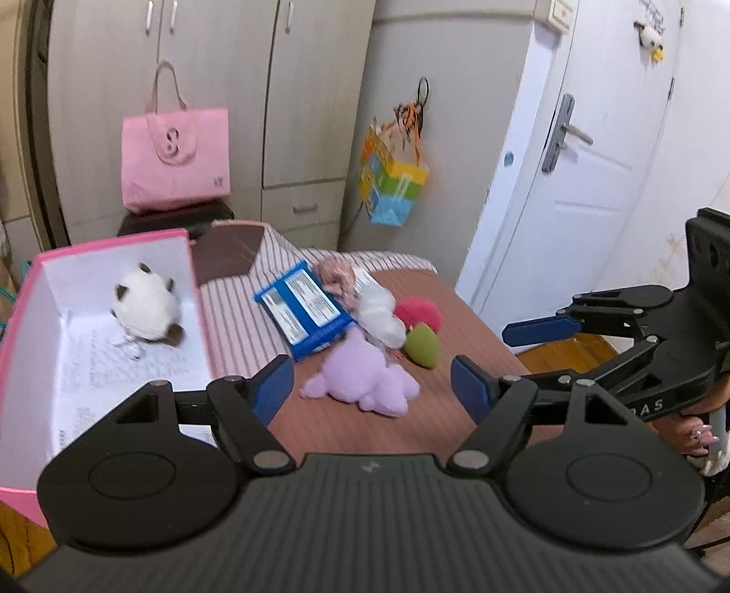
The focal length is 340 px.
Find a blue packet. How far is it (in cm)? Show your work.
Location: (305, 314)
Edges: (279, 329), (327, 294)
Size in the image = √((327 − 279)² + (329 − 294)²) = 59 px
Real size ≈ 7.2 cm
Depth = focal length × real size ÷ size in the image = 340 × 7.2 ÷ 59 = 41.5 cm
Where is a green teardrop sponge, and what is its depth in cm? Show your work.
Location: (422, 342)
Edges: (410, 359), (436, 336)
Size in the image = √((436 − 410)² + (359 − 336)²) = 35 px
Real size ≈ 4.1 cm
Depth = focal length × real size ÷ size in the image = 340 × 4.1 ÷ 35 = 39.8 cm
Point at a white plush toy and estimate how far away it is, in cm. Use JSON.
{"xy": [145, 307], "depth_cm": 31.0}
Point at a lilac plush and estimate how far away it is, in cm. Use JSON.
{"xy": [356, 371], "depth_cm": 33.2}
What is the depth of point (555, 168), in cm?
78.1
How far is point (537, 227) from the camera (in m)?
0.891
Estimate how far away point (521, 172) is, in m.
0.744
